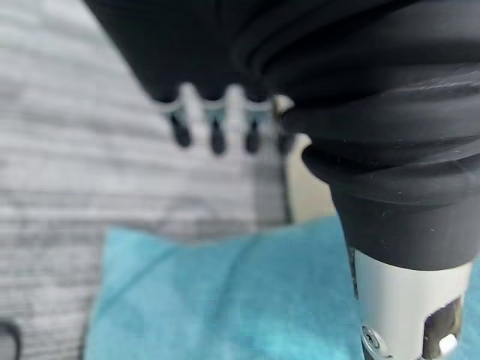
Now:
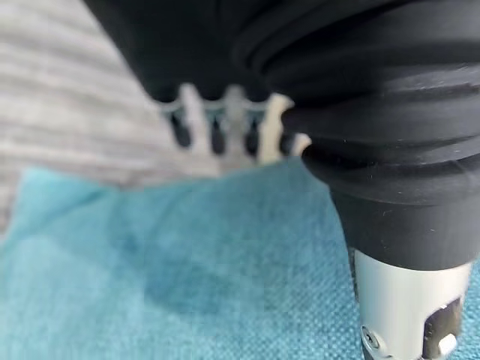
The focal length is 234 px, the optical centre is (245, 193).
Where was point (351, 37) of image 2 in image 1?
on the gripper
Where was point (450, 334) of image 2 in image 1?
on the gripper
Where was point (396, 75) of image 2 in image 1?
on the gripper
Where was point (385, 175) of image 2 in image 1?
on the gripper
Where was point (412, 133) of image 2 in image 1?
on the gripper
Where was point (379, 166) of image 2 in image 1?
on the gripper
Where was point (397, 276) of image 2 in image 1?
on the gripper
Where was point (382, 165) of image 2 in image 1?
on the gripper
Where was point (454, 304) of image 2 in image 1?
on the gripper
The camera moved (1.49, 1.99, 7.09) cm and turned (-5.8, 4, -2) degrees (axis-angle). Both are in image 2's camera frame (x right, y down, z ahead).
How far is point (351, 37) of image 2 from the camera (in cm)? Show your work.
In image 1: it moves with the camera, so can't triangulate
Estimated depth ≈ 5.0 cm
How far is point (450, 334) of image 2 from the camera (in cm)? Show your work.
In image 1: it moves with the camera, so can't triangulate
Estimated depth ≈ 8.6 cm
